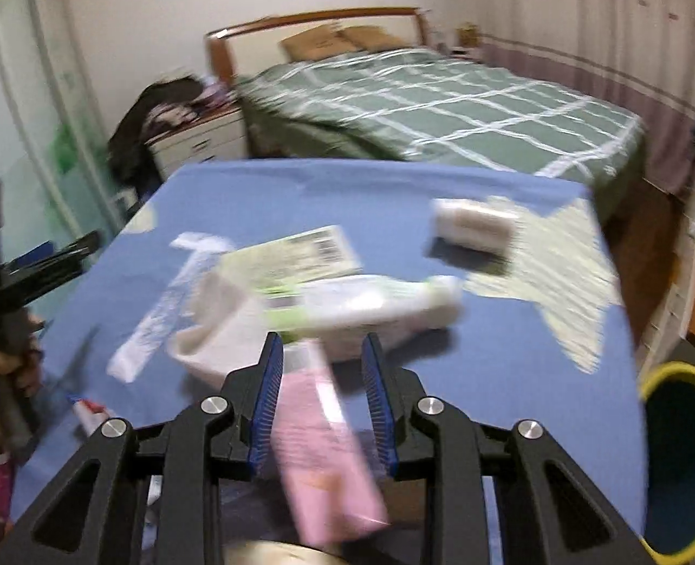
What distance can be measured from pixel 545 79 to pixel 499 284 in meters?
3.074

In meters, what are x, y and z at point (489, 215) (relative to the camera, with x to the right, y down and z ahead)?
(0.135, -0.061, 0.290)

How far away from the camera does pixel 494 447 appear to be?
0.069 m

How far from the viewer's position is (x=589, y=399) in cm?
19.5

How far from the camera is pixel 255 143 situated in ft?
6.077

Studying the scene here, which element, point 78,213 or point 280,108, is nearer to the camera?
point 78,213

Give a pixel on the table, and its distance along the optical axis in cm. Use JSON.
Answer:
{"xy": [513, 366], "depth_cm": 22.9}

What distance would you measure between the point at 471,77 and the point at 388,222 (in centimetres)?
184.8

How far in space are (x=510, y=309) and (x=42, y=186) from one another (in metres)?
1.088

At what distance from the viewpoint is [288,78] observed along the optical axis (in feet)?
5.637

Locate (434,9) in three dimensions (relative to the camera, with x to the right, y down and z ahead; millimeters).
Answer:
(922, -2605, 2341)

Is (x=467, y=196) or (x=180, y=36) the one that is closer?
(x=467, y=196)

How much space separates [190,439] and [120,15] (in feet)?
8.378

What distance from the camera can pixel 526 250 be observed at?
311mm

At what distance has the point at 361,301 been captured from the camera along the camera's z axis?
0.731ft

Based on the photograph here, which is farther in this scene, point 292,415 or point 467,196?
point 467,196

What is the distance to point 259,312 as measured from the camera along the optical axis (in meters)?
0.213

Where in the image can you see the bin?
(686, 458)

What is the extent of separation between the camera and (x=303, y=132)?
1.278 metres

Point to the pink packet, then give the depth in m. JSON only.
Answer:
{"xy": [324, 453], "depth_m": 0.152}
